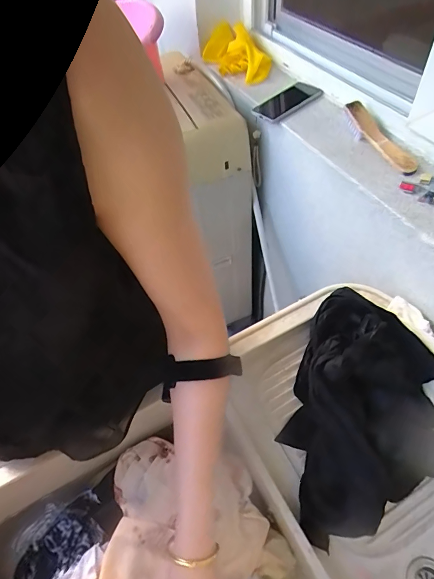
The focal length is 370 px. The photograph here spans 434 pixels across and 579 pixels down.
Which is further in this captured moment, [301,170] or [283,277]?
[283,277]

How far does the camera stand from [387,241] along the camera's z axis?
2.137 ft

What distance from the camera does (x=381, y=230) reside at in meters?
0.655

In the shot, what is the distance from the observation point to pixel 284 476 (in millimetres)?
580

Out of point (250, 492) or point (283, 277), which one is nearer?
point (250, 492)

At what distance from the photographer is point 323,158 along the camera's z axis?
0.730 metres

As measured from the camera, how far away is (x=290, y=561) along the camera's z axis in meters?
0.543

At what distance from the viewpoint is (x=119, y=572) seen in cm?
51.7

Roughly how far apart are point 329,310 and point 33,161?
1.676ft

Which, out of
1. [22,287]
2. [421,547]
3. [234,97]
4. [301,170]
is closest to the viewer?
[22,287]

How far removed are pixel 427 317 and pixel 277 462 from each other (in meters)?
0.358

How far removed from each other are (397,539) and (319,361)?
0.966 feet

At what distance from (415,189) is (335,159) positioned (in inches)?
6.12

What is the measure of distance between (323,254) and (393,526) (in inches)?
21.26

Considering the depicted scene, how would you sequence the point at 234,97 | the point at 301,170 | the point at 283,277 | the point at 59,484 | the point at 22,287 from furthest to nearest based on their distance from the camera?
the point at 283,277 > the point at 234,97 > the point at 301,170 > the point at 59,484 > the point at 22,287

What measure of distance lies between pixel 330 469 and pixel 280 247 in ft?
2.069

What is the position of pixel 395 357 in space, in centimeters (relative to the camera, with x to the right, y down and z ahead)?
(27.2, 10.3, 56.2)

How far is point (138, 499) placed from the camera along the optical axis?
0.537m

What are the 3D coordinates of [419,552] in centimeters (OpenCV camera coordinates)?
(30.0, 38.9, 54.4)

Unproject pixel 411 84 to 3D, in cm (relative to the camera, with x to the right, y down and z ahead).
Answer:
(37.8, -39.7, 72.3)

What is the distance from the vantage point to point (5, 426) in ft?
0.982

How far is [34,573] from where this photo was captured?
1.755 ft

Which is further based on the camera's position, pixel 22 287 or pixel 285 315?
pixel 285 315
